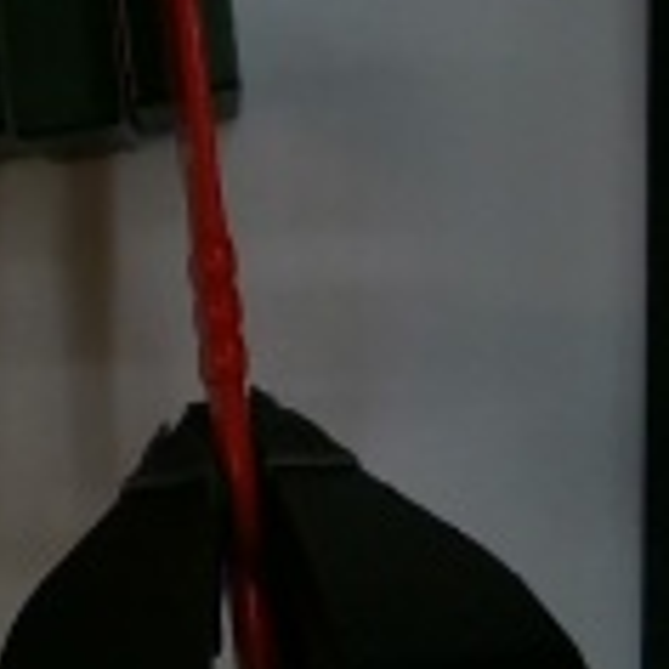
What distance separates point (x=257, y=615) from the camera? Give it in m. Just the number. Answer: 0.109
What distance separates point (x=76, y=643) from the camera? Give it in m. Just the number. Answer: 0.078
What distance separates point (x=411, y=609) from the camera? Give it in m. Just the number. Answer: 0.084
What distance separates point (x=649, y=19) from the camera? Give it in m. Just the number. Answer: 0.205
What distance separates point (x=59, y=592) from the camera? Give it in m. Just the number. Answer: 0.085
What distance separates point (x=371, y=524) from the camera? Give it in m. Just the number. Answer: 0.098
